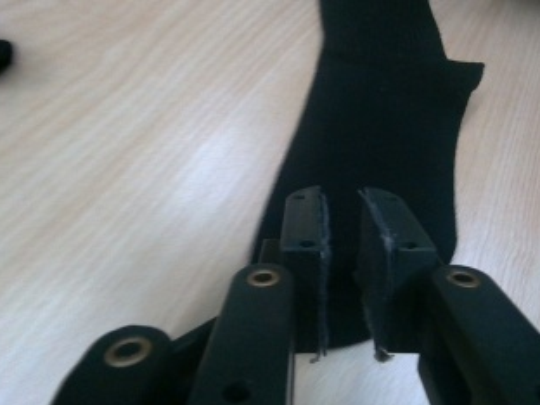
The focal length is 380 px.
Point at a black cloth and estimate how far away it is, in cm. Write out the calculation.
Pixel: (376, 134)
Opposite edges: (291, 149), (453, 193)
Apparent span = √((453 − 291)² + (193 − 149)²) = 168 px
Actual span ≈ 8.1 cm
Distance from the camera = focal length × actual span ÷ apparent span = 380 × 8.1 ÷ 168 = 18.3 cm
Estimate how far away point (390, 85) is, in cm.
21.1
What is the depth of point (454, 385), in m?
0.06
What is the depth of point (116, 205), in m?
0.15
